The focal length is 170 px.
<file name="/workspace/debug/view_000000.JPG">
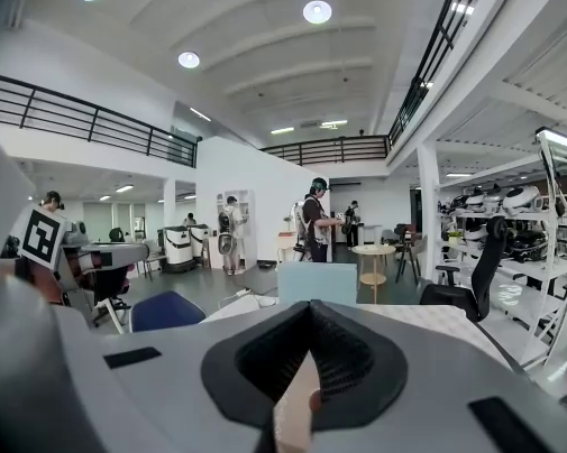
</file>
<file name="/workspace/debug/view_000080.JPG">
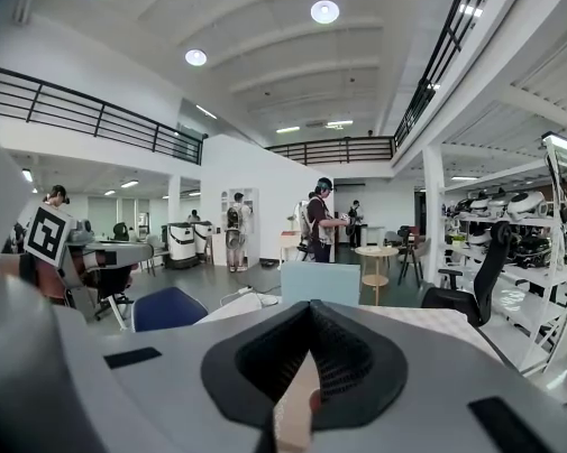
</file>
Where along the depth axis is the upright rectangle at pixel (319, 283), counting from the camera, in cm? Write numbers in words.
forty-six centimetres
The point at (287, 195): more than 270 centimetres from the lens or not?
yes
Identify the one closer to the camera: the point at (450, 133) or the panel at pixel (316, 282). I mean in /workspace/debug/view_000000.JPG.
the panel at pixel (316, 282)
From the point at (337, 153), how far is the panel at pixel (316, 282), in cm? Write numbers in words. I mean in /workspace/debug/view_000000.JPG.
five hundred thirty-six centimetres
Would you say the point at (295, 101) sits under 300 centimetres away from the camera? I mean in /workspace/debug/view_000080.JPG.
no
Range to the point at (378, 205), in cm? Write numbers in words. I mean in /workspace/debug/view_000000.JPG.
five hundred twenty centimetres
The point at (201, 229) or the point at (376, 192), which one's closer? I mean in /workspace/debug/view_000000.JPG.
the point at (201, 229)
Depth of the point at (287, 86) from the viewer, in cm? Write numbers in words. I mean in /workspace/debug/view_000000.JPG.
five hundred fourteen centimetres
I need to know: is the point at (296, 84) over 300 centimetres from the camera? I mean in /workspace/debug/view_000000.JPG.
yes
